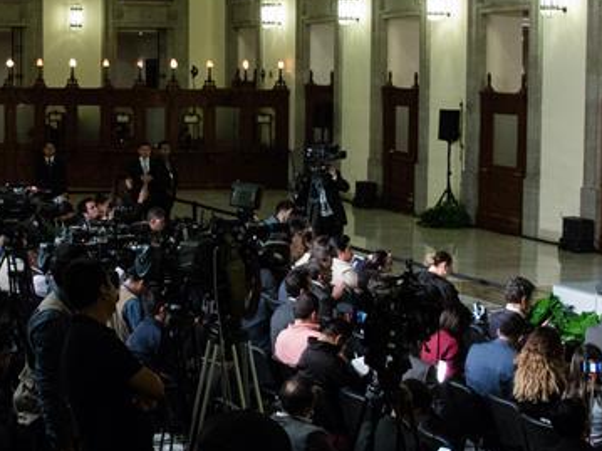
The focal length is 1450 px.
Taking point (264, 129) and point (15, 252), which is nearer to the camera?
point (15, 252)

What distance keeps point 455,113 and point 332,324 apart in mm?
12695

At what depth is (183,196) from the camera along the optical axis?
87.0ft

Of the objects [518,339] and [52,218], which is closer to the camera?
[518,339]

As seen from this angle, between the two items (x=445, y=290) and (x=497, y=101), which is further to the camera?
(x=497, y=101)

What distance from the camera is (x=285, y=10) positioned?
2761 cm

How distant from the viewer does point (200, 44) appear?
99.6 feet

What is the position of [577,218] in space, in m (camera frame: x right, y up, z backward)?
(3.46, 0.09, -18.28)

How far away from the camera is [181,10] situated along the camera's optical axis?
30186 millimetres

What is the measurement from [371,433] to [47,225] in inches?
216

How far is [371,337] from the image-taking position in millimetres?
5490

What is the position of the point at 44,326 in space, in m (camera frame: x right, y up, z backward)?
(-1.02, -0.40, -5.75)

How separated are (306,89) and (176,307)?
18955mm

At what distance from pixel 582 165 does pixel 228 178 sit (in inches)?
407

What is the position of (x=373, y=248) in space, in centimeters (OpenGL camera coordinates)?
(92, -30, -1866)

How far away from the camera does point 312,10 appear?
26608mm

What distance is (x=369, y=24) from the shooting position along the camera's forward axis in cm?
2447

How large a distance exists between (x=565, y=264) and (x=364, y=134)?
8161mm

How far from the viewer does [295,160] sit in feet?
90.2

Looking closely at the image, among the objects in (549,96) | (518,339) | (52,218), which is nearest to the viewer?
(518,339)

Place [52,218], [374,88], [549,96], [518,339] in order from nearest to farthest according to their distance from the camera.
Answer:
[518,339], [52,218], [549,96], [374,88]

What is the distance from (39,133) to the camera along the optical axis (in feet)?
88.0

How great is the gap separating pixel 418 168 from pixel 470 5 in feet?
9.17
